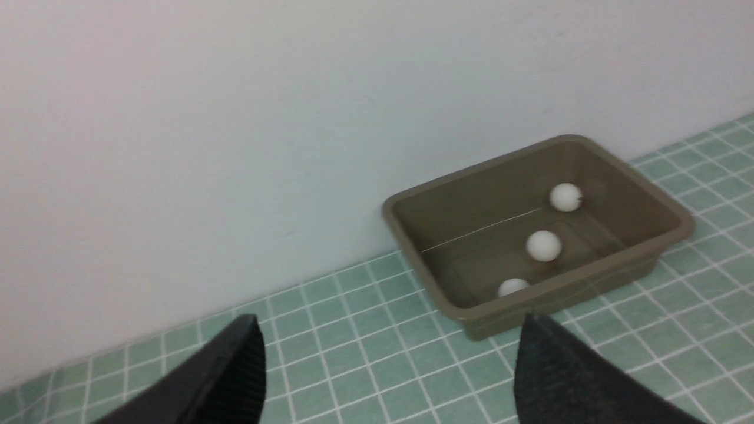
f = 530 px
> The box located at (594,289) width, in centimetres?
21.3 centimetres
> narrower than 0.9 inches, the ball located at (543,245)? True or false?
false
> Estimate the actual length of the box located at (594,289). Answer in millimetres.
303 millimetres
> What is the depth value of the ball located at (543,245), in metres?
0.657 metres
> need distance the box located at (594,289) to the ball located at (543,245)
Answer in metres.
0.079 metres
